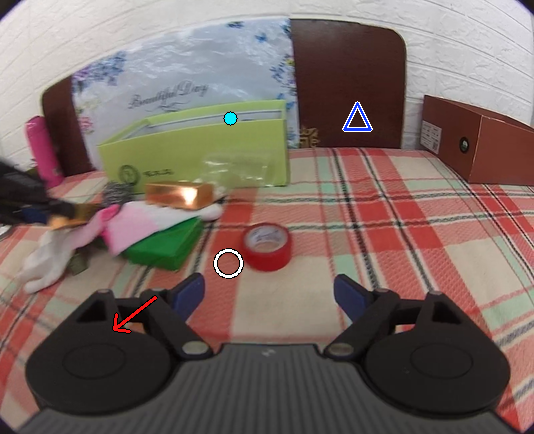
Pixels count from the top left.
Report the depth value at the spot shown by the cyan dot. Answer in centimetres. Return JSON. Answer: {"answer_cm": 41.7}
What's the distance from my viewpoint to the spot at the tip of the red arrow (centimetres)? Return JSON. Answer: {"answer_cm": 5.6}
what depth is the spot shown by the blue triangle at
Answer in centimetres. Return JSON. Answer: {"answer_cm": 40.8}
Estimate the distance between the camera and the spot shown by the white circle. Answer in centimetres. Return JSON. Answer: {"answer_cm": 21.8}
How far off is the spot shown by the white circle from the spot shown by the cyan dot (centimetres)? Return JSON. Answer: {"answer_cm": 29.4}
